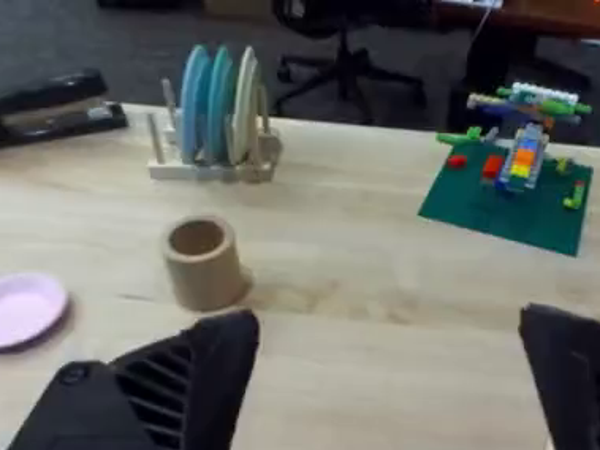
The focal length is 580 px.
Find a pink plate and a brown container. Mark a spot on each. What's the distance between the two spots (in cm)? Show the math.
Pink plate: at (15, 309), depth ≈ 47.0 cm
Brown container: at (203, 260), depth ≈ 44.7 cm
Gap in the image plane ≈ 16.5 cm
Depth gap = 47.0 - 44.7 = 2.3 cm
Distance = √(gap in the image plane² + depth gap²) = √(16.5² + 2.3²) = 16.7 cm
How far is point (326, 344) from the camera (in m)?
0.468
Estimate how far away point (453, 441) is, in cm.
41.3
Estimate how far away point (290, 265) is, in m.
0.530
